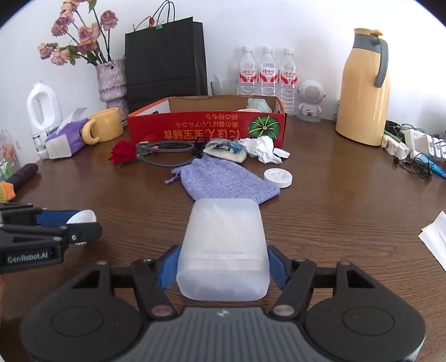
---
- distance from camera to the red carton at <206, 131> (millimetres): 388
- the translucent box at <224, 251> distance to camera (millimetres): 122
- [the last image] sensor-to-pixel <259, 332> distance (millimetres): 47
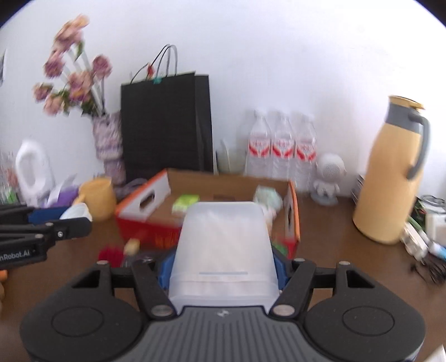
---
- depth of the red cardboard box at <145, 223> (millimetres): 343
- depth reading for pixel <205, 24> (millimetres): 438
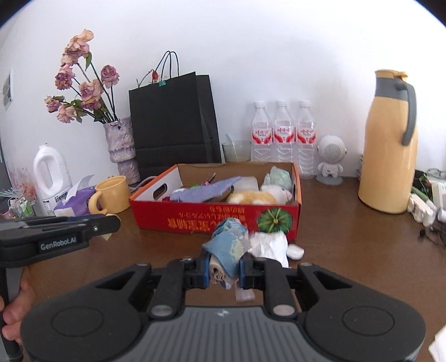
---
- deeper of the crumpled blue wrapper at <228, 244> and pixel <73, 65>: pixel <73, 65>
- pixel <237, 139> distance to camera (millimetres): 638
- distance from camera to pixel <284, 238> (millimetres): 302
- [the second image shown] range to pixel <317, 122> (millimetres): 505
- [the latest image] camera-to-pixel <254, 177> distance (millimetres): 539
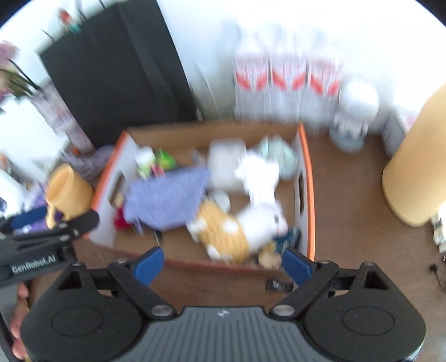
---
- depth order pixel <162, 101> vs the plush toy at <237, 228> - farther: pixel <162, 101>
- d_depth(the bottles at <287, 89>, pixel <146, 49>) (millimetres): 72
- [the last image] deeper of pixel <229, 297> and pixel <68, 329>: pixel <229, 297>
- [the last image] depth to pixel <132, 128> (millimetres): 388
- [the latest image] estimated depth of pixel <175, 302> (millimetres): 284
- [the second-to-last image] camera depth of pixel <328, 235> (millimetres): 340
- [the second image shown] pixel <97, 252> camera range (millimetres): 359
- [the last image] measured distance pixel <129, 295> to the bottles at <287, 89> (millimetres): 368
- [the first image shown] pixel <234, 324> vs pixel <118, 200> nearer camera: pixel <234, 324>
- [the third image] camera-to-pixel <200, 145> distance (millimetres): 556
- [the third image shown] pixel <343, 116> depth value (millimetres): 502
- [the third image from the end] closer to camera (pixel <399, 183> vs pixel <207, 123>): pixel <399, 183>
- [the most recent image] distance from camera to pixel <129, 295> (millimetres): 62
